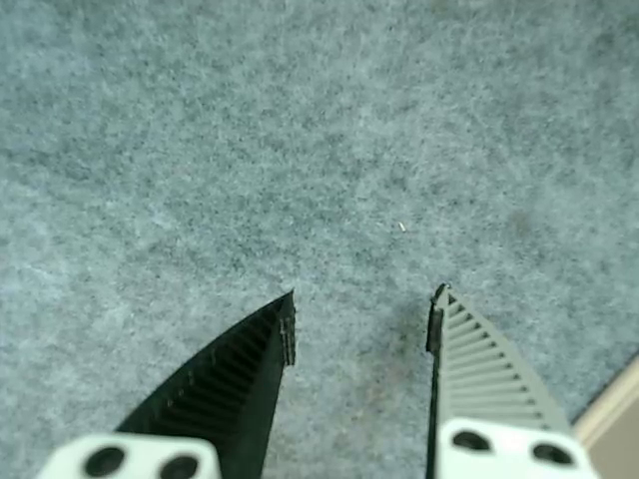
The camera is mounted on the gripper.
depth from camera for the point at x=410, y=292
In centimetres, please.
13.5
Tell me how far it is between the point at x=136, y=22 and the point at x=166, y=280. In centimetres, please.
7.0
Looking at this photo, what's the depth of the point at x=264, y=23, in centimetres?
11.9
